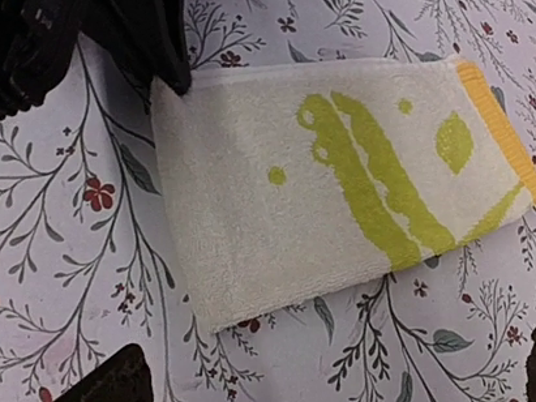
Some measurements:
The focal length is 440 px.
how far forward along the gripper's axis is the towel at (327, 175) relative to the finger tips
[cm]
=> About 13.8 cm
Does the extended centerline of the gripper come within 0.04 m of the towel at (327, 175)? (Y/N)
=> Y
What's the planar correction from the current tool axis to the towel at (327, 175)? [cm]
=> 0.4 cm to the left / 2.6 cm down
